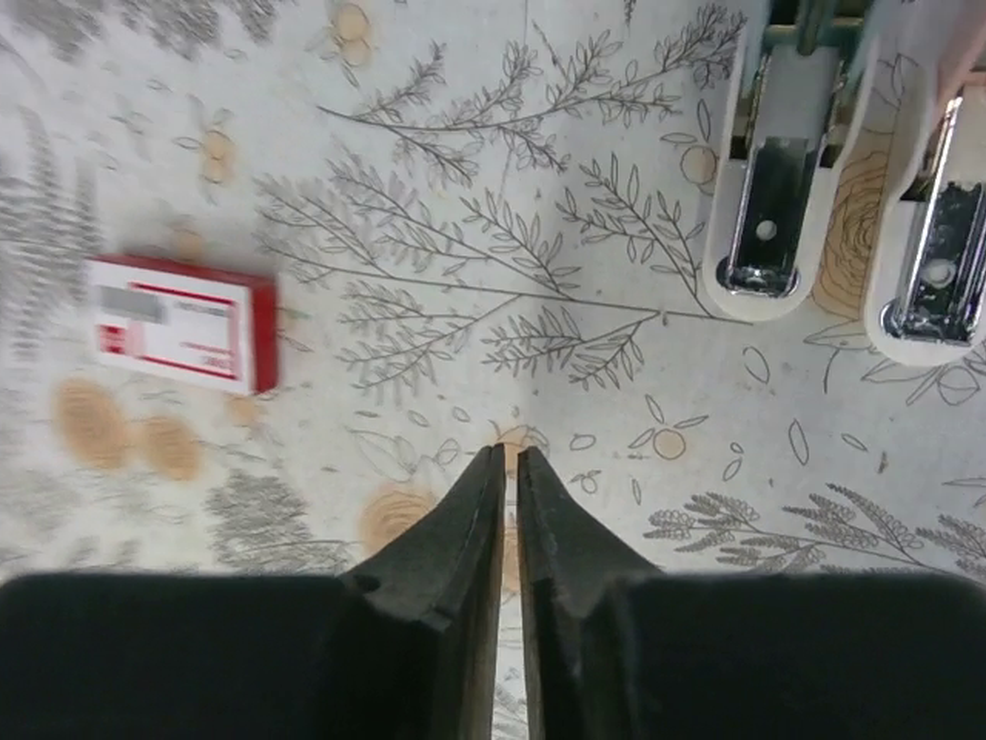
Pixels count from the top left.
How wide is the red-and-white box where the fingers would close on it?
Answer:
The real-world width of the red-and-white box is close to 3.9 cm.
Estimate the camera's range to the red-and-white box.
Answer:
The range from the camera to the red-and-white box is 21.8 cm.
